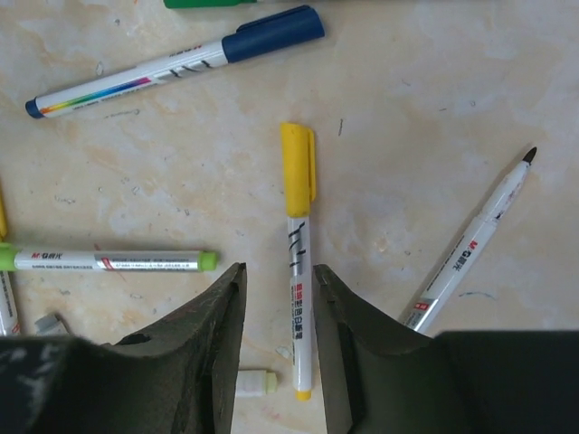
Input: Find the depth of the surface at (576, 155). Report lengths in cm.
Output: About 14.9cm.
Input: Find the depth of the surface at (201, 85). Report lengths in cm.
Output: About 16.1cm.
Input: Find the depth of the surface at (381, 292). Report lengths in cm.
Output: About 17.5cm.
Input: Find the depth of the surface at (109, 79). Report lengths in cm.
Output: About 15.6cm.
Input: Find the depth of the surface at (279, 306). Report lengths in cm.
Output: About 18.4cm.
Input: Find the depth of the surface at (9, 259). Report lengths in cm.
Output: About 17.4cm.
